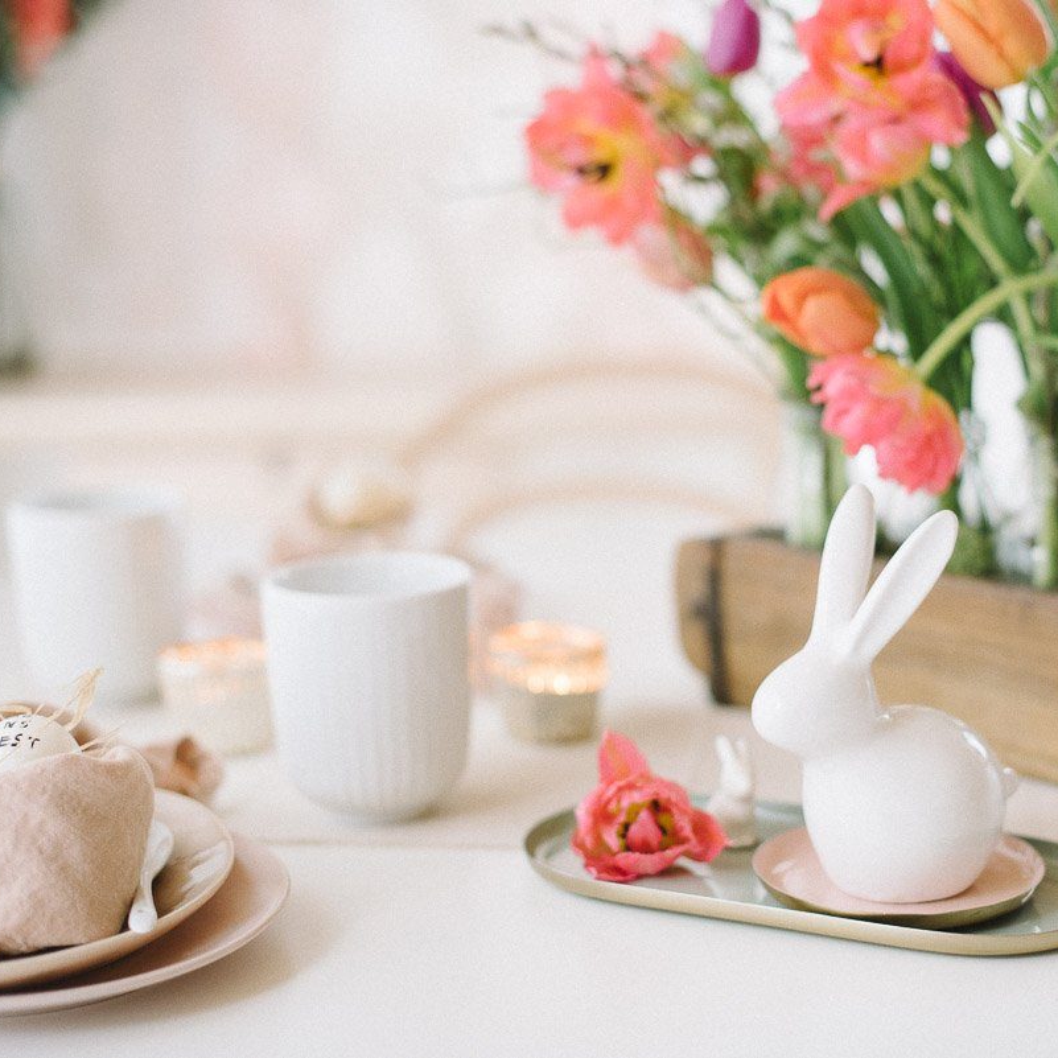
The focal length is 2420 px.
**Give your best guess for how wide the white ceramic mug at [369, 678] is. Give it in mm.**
My estimate is 76 mm.

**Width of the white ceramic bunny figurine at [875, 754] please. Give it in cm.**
Something like 6.9 cm.

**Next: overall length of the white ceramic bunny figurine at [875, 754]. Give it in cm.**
14.0 cm.

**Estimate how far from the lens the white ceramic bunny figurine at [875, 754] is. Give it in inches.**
32.9 in, roughly.

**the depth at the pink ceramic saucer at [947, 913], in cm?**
Approximately 82.9 cm.

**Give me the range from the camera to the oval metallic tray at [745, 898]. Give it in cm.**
Around 86.4 cm.

